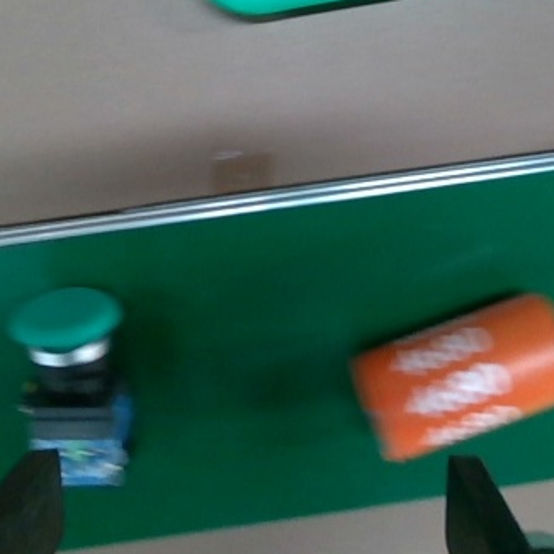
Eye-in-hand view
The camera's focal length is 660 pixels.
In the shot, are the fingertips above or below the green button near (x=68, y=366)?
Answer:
Below
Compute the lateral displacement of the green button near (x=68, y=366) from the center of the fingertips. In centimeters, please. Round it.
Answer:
Left: 8 cm
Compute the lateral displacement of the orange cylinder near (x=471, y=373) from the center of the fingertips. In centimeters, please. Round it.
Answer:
Right: 8 cm
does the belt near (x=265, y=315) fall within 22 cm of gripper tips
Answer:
Yes
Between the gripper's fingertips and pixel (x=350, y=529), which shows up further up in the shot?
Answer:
The gripper's fingertips
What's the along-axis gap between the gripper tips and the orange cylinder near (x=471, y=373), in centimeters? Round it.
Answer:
10 cm
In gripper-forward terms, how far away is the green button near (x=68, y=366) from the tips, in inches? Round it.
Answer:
4 in
